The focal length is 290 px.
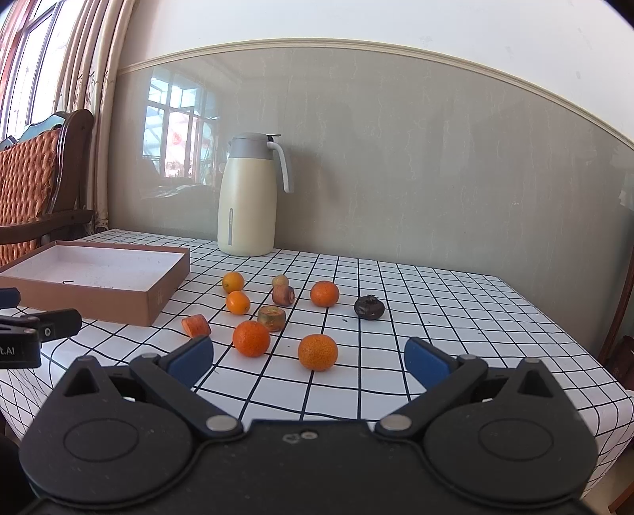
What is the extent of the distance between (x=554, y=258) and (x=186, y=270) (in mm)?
961

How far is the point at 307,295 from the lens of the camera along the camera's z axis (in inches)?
18.76

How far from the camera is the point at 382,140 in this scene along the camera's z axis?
0.67m

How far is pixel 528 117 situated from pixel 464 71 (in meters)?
0.22

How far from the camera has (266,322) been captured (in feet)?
1.16

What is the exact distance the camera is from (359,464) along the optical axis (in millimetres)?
45

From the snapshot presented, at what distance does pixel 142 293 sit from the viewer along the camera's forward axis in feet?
1.02

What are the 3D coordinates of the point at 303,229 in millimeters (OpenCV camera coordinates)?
(-15, -100, 757)

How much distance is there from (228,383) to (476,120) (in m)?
0.79

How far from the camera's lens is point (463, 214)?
0.68 meters

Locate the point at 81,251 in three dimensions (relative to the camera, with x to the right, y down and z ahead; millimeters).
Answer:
(-468, -36, 476)

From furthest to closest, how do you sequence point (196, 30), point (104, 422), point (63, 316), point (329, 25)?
point (196, 30), point (329, 25), point (63, 316), point (104, 422)

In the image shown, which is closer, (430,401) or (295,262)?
(430,401)

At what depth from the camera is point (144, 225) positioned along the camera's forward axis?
83.2cm

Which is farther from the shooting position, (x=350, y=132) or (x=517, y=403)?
(x=350, y=132)

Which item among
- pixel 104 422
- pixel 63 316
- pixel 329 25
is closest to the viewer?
pixel 104 422

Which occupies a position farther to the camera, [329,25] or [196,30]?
[196,30]

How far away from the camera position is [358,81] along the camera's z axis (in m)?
0.63

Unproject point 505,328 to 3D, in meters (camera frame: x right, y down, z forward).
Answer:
(0.320, 0.096, 0.398)

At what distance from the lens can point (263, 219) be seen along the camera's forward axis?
644 millimetres

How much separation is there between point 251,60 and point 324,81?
0.714 feet

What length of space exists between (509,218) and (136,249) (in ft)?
2.92

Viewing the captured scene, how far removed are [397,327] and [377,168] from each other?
0.44 m
